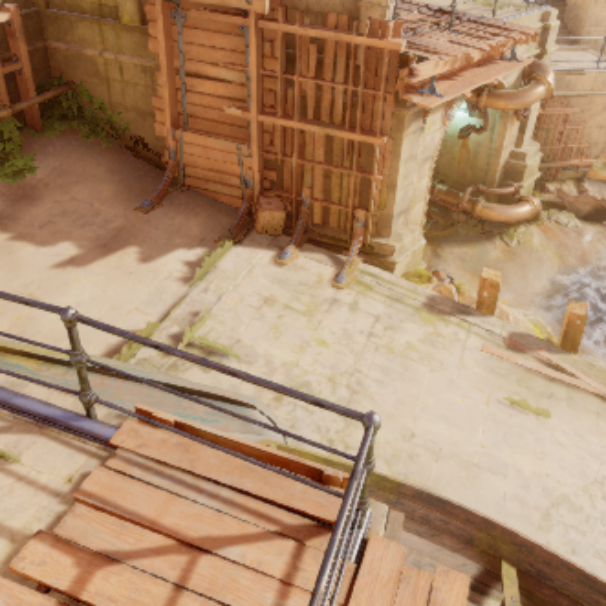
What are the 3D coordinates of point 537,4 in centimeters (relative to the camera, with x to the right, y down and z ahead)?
(654, -832, 1469)

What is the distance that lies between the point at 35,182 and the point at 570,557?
11.9m

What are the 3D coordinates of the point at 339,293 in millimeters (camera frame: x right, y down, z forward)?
(775, -248, 11687)

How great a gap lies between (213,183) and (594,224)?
12.8 m

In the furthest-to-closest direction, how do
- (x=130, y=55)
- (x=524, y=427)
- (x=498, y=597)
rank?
1. (x=130, y=55)
2. (x=524, y=427)
3. (x=498, y=597)

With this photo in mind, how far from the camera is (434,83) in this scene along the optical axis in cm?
1018

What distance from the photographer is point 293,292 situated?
37.8ft

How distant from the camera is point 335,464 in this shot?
8207 millimetres

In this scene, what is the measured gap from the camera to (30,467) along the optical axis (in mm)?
4200

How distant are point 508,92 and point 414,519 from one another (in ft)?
34.9

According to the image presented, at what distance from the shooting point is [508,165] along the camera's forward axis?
16.6 meters

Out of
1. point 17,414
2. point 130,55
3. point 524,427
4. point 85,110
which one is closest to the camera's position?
point 17,414

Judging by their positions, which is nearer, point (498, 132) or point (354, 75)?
point (354, 75)

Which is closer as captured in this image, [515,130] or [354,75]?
[354,75]

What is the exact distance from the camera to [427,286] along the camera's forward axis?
12792 millimetres

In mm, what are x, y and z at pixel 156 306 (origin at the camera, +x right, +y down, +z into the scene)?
(-2505, -25, 10745)

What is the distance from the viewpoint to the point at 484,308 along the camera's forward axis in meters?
11.9

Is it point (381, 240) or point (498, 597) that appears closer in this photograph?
point (498, 597)

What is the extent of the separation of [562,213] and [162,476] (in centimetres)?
1753

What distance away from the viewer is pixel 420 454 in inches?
370

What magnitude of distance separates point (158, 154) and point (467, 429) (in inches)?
346

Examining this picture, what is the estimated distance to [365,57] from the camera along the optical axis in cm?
1008

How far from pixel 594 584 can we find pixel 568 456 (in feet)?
8.24
